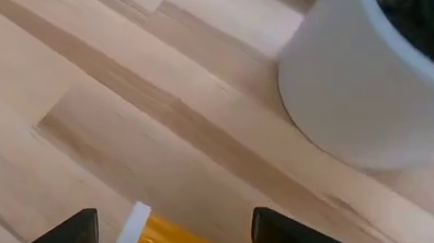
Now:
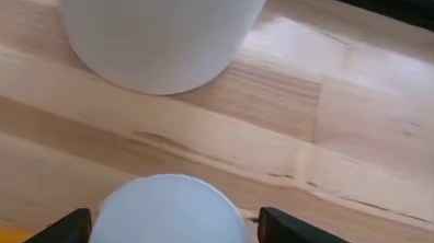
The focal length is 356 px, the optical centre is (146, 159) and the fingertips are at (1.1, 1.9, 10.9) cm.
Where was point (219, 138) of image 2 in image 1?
[400, 222]
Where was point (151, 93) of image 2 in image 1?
[347, 162]
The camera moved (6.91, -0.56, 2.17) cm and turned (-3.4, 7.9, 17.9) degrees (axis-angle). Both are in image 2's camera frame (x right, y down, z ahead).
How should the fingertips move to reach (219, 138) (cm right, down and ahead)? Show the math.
Same point in image 1: (400, 222)
Lens distortion: small
Without the rotation = (400, 222) rotated by (3.4, -7.9, -17.9) degrees = (335, 130)
Disparity in x = 335 - 219 = 116 px
Pixels from centre = 335 - 146 = 189 px
Depth = (focal length * move right - pixels from centre * move ahead) / disparity = (356 * 6.91 - 189 * 2.17) / 116 = (2459.96 - 410.13) / 116 = 2049.83 / 116 = 17.7 cm
Right of the camera = (x - centre x) * depth / focal length = (219 - 146) * 17.7 / 356 = 3.6 cm
Down from the camera = (y - centre y) * depth / focal length = (138 - 159) * 17.7 / 356 = -1.0 cm
Offset = (right, down, depth) - fingertips = (3.6, -1.0, 17.7) - (1.1, 1.9, 10.9) = (2.5, -2.9, 6.8) cm
Between the fingers? no
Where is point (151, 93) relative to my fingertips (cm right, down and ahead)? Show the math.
Same point in image 1: (347, 162)
Lens distortion: small
Without the rotation = (347, 162) rotated by (3.4, -7.9, -17.9) degrees = (277, 91)
Disparity in x = 277 - 151 = 126 px
Pixels from centre = 277 - 146 = 131 px
Depth = (focal length * move right - pixels from centre * move ahead) / disparity = (356 * 6.91 - 131 * 2.17) / 126 = (2459.96 - 284.27) / 126 = 2175.69 / 126 = 17.3 cm
Right of the camera = (x - centre x) * depth / focal length = (151 - 146) * 17.3 / 356 = 0.2 cm
Down from the camera = (y - centre y) * depth / focal length = (93 - 159) * 17.3 / 356 = -3.2 cm
Offset = (right, down, depth) - fingertips = (0.2, -3.2, 17.3) - (1.1, 1.9, 10.9) = (-0.9, -5.1, 6.4) cm
Between the fingers? no
